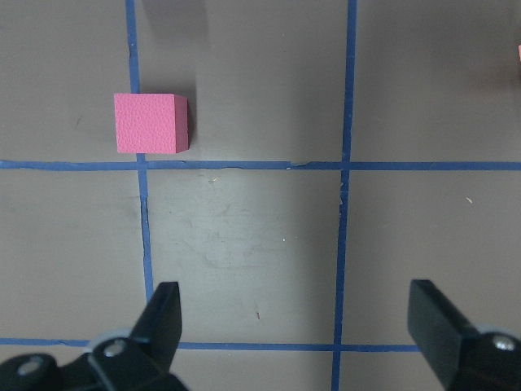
What's the camera depth reading for the pinkish-red block seen at column 151, row 123?
[A] 9cm
[B] 19cm
[C] 38cm
[D] 76cm
C

How far above or below the gripper's pointing line does the pinkish-red block seen at column 151, row 123 sit in the in-hand camera?
[A] up by 6cm
[B] down by 6cm
A

Determine if the pinkish-red block seen at column 151, row 123 is positioned left of the end effector.
[A] No
[B] Yes
B

